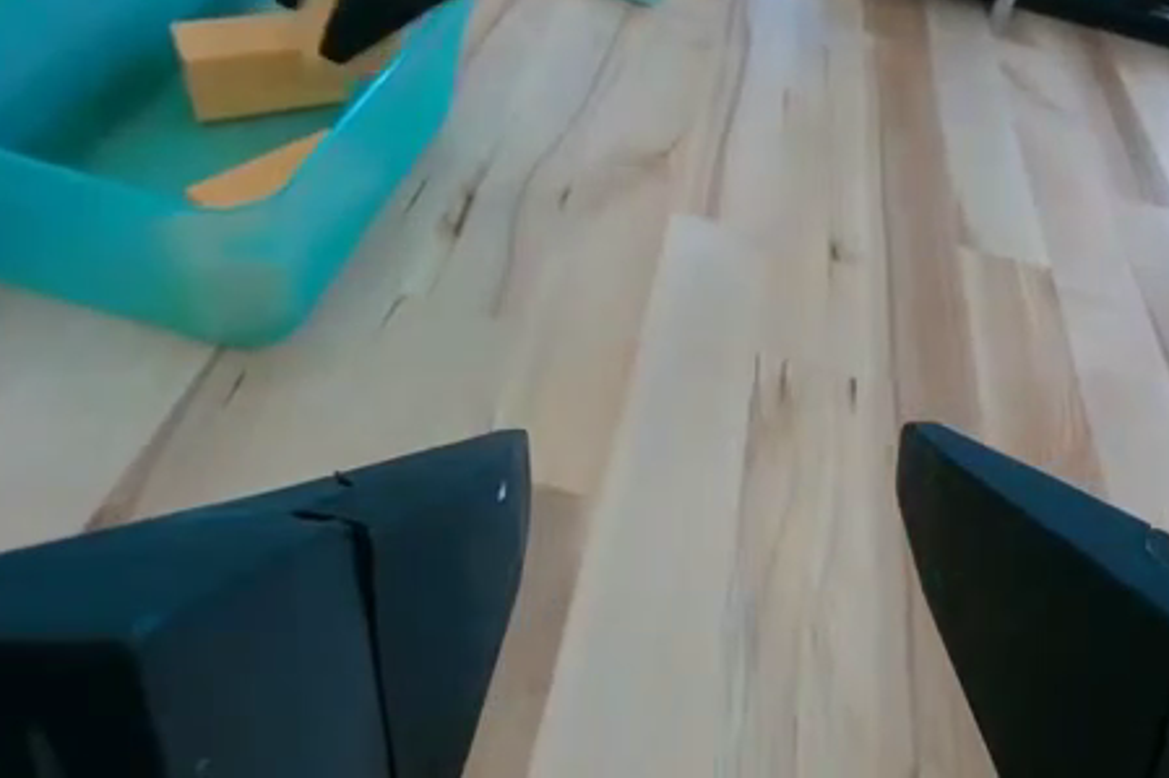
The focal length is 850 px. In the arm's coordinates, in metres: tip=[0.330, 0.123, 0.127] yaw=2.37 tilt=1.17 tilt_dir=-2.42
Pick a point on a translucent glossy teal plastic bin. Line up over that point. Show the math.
Translucent glossy teal plastic bin: pixel (19, 110)
Where the gripper would land: below the picture
Offset right in the picture ≈ -0.207 m
Offset up in the picture ≈ 0.187 m
Picture right, in the arm's axes = (cos(yaw), sin(yaw)) = (cos(2.37), sin(2.37)) = (-0.717, 0.697)
Picture up, in the arm's axes = (-sin(yaw), cos(yaw)) = (-0.697, -0.717)
Move = offset right × picture right + offset up × picture up = -0.207 × (-0.717, 0.697) + 0.187 × (-0.697, -0.717) = (0.018, -0.278) m
New position = tip + move = (0.330, 0.123) + (0.018, -0.278) = (0.348, -0.155) m
Distance to move = √(0.018² + (-0.278)²) = 0.279 m
Already lined up (within 0.02 m)? 0.279 ≥ 0.02, so no
